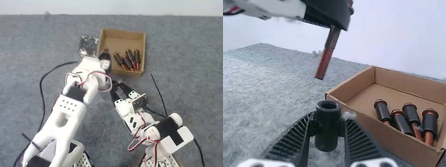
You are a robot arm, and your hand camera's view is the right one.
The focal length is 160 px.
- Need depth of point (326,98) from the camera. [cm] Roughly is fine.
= 23
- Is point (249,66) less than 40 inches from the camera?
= Yep
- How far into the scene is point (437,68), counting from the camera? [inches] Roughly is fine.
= 14
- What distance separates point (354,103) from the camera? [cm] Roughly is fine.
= 27
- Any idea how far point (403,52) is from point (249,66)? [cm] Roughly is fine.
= 41
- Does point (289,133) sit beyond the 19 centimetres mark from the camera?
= Nope
